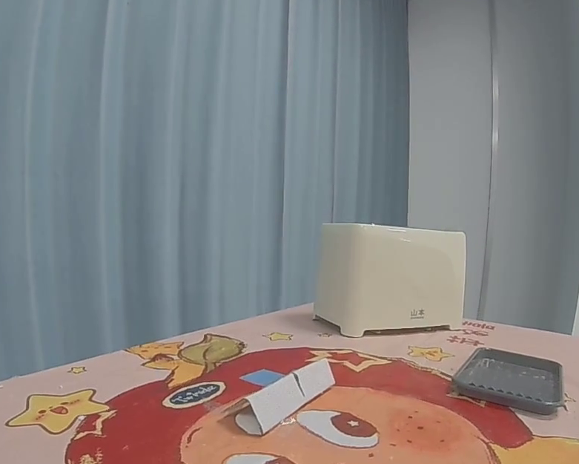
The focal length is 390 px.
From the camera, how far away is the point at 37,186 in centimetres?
76.2

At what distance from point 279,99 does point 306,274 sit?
725 mm

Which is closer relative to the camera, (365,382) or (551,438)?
(551,438)

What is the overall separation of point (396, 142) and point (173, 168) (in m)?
1.901

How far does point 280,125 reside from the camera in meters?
1.505

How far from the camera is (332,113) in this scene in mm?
1856

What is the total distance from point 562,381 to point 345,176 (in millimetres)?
1708

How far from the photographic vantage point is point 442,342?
505 mm

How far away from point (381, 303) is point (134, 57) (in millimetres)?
910

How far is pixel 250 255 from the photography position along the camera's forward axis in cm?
136.9

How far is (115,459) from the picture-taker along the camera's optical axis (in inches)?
7.76

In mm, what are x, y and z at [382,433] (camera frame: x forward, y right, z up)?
(248, 68, -142)

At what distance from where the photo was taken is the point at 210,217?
1213 millimetres

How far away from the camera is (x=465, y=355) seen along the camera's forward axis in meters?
0.444

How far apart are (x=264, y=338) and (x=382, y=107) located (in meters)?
2.187

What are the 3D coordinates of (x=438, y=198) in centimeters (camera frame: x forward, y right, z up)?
(274.9, 106.8, 26.7)

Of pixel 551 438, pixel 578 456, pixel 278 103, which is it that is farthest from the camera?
pixel 278 103

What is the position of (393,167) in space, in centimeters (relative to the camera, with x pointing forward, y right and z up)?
(257.7, 68.2, 44.1)

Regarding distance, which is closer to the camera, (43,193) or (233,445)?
(233,445)

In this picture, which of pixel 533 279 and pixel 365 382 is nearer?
pixel 365 382

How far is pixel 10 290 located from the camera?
0.703 meters

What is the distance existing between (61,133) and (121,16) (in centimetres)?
35.5

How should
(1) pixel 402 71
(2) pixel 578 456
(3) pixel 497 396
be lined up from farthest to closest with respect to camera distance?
(1) pixel 402 71 > (3) pixel 497 396 > (2) pixel 578 456
